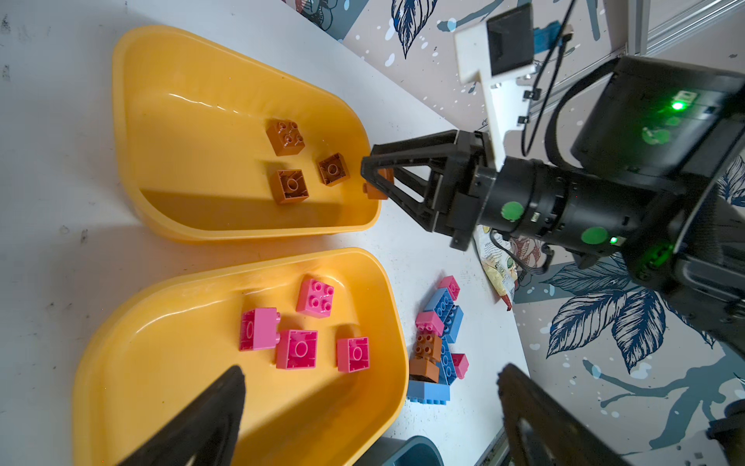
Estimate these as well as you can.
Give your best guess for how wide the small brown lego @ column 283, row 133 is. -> ~4 cm
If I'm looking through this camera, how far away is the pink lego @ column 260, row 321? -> ~22 cm
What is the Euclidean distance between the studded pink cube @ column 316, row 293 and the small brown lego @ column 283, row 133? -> ~18 cm
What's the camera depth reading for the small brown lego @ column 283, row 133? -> ~31 cm
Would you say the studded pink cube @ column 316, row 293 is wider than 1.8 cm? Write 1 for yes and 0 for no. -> 1
